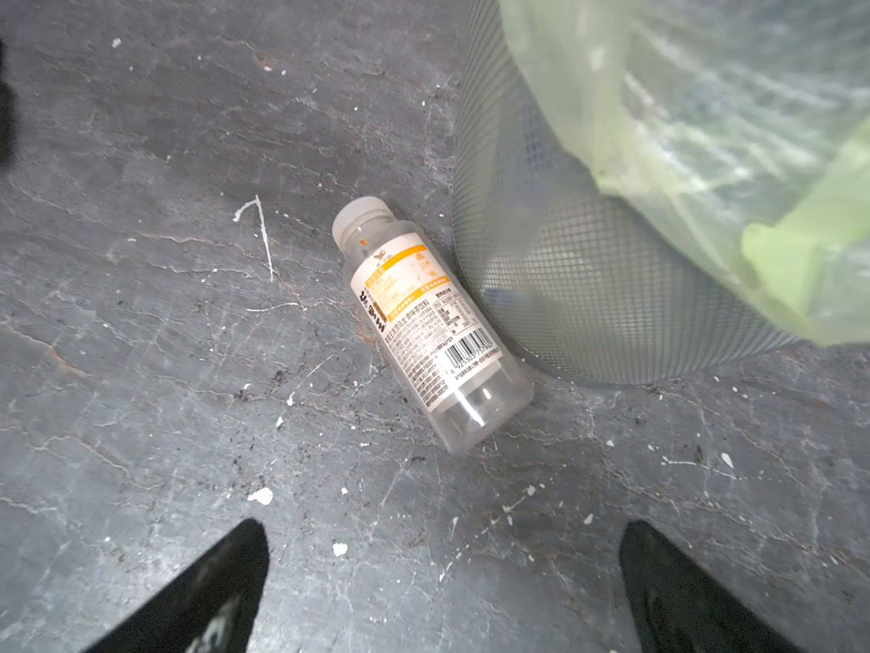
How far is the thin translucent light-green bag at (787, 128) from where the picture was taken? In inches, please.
The camera is 2.3 in from the thin translucent light-green bag at (787, 128).
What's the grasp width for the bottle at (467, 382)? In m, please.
About 0.053 m across.
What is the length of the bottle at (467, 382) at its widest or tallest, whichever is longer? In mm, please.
Best guess, 147 mm.
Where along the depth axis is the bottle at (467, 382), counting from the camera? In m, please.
Maybe 0.181 m.
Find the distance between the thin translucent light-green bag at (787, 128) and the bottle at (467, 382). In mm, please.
About 141 mm.
